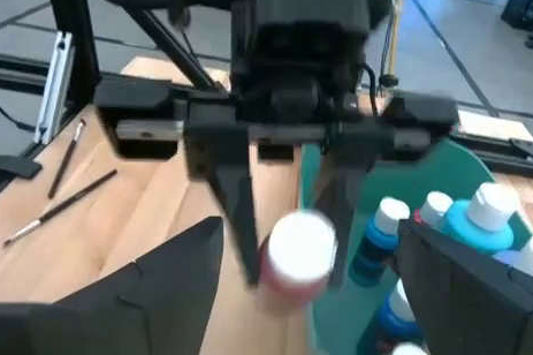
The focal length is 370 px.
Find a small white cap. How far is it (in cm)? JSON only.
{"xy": [302, 241], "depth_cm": 14.7}
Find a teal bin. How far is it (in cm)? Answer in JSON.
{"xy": [450, 172], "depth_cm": 41.0}
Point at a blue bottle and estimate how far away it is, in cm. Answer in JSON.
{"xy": [476, 218], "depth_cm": 26.8}
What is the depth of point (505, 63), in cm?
338.7
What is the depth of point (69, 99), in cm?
54.3
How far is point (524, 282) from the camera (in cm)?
6.7
